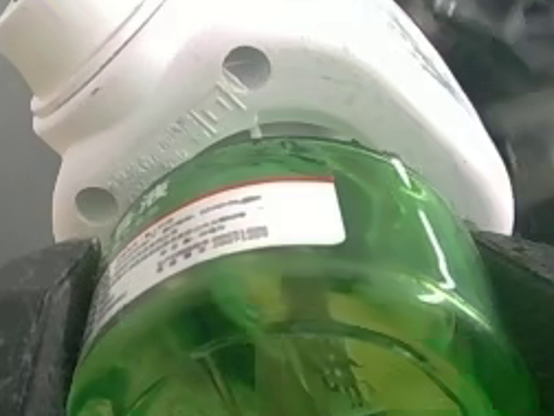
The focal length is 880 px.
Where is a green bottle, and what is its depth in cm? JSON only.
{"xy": [306, 406], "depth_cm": 7.5}
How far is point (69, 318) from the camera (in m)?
0.083
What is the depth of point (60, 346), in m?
0.079
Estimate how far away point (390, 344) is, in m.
0.071
